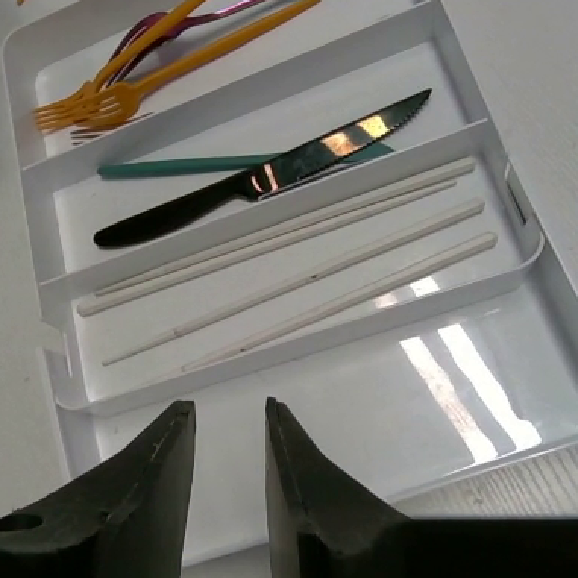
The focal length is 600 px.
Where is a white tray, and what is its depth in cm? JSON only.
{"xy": [471, 370], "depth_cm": 30.5}
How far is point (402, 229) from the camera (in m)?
0.325
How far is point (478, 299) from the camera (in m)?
0.307
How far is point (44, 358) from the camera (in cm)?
33.5
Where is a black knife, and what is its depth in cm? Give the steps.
Location: (322, 152)
Opposite edges: (104, 248), (417, 112)
Size in the image = √((417 - 104)² + (248 - 112)²) = 341 px
Actual size ≈ 20.3 cm
Distance from the camera = focal length · actual size / size in the image = 600 · 20.3 / 341 = 35.7 cm
